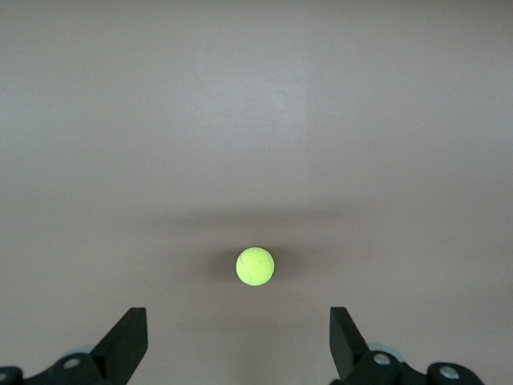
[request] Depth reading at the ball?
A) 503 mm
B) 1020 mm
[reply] A
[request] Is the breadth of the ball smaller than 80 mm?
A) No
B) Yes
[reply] B
